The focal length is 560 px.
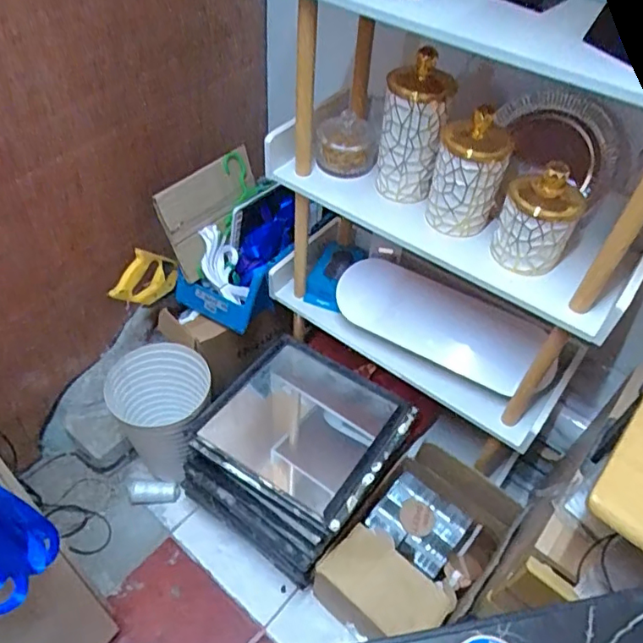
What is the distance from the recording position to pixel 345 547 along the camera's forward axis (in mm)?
1095

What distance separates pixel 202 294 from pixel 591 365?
867mm

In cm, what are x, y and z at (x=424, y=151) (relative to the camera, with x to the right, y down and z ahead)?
(16.8, -27.8, 90.7)

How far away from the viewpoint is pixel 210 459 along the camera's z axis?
1.10 m

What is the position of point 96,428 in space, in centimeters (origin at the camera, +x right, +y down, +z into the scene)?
(-54.7, 26.0, 134.9)

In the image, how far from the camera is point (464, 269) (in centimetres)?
91.6

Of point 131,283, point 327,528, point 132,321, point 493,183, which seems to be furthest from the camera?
point 132,321

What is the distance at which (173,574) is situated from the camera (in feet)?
3.98

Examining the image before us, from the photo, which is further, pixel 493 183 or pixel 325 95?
pixel 325 95

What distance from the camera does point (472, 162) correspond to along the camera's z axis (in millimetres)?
844

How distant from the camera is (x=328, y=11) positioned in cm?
93.1

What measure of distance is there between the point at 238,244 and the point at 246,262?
4.9cm

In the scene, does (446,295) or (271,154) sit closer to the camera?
(271,154)

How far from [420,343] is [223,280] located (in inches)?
18.54

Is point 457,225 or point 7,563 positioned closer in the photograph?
point 7,563

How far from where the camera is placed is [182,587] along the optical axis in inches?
47.23

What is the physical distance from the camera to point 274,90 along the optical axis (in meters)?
1.81

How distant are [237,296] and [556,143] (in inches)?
27.84

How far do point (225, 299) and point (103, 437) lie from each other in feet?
1.53

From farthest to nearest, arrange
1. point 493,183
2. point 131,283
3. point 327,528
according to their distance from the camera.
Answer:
point 131,283
point 327,528
point 493,183

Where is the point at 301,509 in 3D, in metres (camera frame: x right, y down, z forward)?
(-0.037, 0.349, 1.032)

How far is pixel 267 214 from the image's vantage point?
1.33 meters

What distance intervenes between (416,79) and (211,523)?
1.03 m
